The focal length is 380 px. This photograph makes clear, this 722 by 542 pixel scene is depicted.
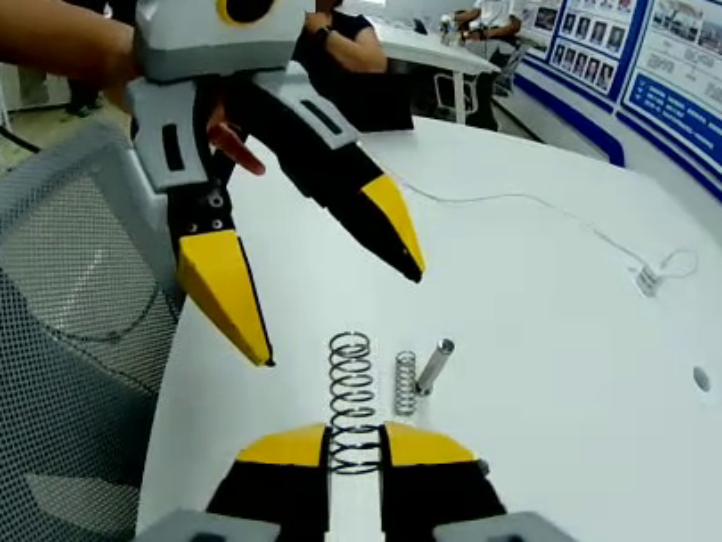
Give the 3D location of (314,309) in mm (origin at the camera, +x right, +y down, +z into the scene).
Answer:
(-40, 34, 326)

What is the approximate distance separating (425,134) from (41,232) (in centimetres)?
66.6

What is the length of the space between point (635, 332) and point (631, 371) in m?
0.074

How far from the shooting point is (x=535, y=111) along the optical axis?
3310mm

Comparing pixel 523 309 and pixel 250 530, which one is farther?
pixel 523 309

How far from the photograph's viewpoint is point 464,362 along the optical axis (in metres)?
0.309

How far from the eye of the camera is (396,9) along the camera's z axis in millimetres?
3614

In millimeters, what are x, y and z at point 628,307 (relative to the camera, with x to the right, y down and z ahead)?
(354, 54, 406)

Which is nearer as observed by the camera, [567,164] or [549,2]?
[567,164]

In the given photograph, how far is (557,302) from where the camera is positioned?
0.389m

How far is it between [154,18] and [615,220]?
75.3 cm

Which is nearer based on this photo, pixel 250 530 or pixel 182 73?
pixel 250 530

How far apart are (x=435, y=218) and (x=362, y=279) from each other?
16.0 cm

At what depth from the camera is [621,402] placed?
292mm

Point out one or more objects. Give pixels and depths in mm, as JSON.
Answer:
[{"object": "smaller spring", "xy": [405, 382], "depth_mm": 284}]

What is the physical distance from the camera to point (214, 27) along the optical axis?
0.401 ft

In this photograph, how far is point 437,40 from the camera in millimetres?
2520

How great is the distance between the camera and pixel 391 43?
5.905 ft
